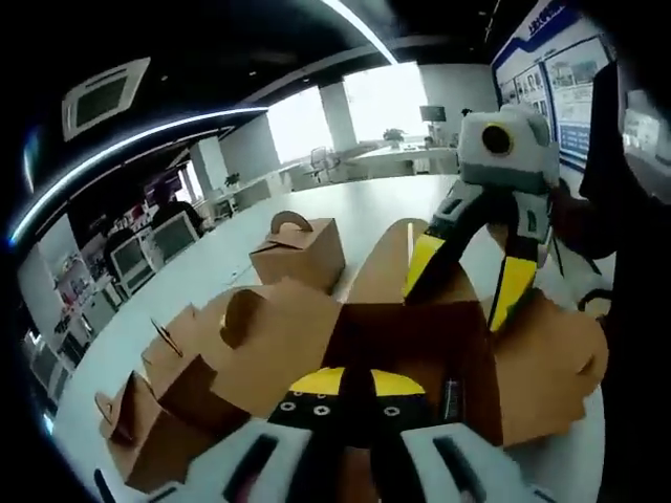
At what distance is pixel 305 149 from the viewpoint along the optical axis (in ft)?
13.97

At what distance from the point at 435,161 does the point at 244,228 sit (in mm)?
2069

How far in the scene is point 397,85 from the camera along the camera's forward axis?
3.03 meters

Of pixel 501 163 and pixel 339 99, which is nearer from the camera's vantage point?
pixel 501 163

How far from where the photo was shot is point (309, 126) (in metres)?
3.93

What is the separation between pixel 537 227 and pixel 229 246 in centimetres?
71.7

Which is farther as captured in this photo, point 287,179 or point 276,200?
point 287,179

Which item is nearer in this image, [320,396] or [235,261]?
[320,396]

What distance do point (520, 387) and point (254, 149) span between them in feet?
19.17

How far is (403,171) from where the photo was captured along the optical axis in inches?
99.18

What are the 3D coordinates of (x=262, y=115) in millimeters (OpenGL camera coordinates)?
(-2078, 3594, -3897)

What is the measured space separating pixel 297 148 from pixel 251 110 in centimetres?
146.2

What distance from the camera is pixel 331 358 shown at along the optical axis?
0.13 meters

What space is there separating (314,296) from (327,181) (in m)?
4.51

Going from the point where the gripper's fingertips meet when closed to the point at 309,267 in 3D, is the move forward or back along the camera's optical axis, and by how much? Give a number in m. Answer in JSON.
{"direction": "forward", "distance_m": 0.142}

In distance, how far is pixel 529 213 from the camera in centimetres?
11.9

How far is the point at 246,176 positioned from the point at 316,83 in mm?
2946

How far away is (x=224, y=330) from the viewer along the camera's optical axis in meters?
0.10

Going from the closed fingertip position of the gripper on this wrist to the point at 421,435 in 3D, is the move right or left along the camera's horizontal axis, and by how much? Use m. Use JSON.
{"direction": "right", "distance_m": 0.024}

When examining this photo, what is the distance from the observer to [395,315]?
14.8cm

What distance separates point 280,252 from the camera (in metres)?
0.27

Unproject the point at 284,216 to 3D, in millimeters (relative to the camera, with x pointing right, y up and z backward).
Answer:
(-93, 75, -289)

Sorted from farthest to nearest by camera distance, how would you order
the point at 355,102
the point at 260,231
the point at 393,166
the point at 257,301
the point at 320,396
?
the point at 355,102 → the point at 393,166 → the point at 260,231 → the point at 257,301 → the point at 320,396

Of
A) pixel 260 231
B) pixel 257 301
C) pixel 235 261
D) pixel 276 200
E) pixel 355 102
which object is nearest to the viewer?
pixel 257 301

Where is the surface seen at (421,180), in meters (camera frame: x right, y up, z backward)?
(0.260, 0.335, -0.750)

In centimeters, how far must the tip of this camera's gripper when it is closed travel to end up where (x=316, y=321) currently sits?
3.1

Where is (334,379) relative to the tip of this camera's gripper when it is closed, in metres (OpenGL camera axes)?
(-0.006, -0.001, 0.029)
